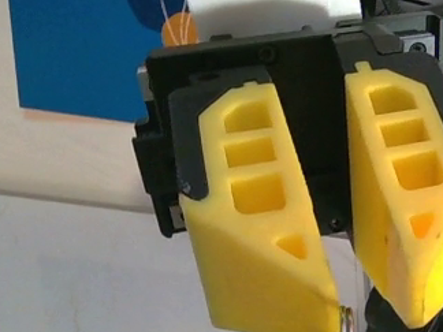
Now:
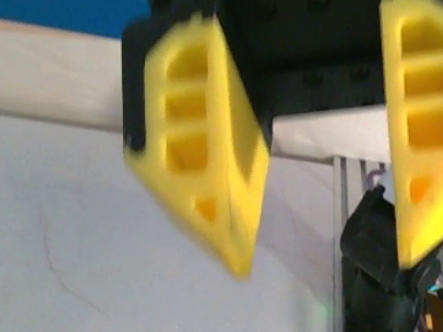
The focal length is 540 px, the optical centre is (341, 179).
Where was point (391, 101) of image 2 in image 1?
moved
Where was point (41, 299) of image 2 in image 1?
out of view
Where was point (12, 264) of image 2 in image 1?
out of view
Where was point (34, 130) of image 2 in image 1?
[67, 212]
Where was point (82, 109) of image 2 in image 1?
[113, 192]
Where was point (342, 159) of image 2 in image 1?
hidden
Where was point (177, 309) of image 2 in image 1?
out of view
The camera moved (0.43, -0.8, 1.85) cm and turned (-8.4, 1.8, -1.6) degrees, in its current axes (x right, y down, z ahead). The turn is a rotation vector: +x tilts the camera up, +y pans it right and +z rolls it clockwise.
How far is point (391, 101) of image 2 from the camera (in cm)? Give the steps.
In image 1: it moved, so can't triangulate
Depth ≈ 12.5 cm
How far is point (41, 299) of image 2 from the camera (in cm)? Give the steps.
In image 1: out of view, so can't triangulate
Depth ≈ 50.0 cm
